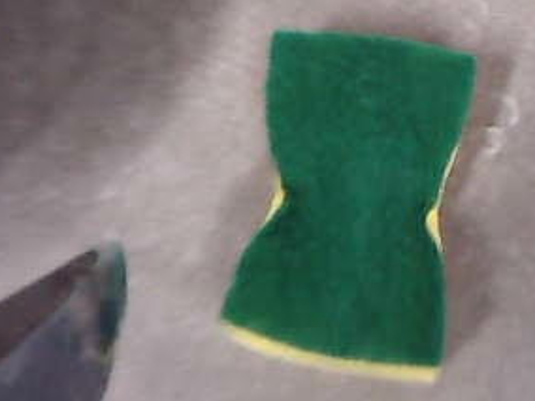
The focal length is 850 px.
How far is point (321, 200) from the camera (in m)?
0.26
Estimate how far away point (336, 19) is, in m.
0.31
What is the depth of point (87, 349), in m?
0.11
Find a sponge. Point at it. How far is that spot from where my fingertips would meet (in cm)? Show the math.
Where the fingertips would meet: pixel (355, 263), depth ≈ 13.4 cm
Sponge: pixel (338, 285), depth ≈ 25.1 cm
Ahead = object depth - fingertip depth = 25.1 - 13.4 = 11.7 cm
Right of the fingertips ≈ -0.5 cm
Down from the fingertips ≈ 2.9 cm
Straight-line distance = √(ahead² + right² + down²) = √(11.7² + (-0.5)² + 2.9²) = 12.1 cm
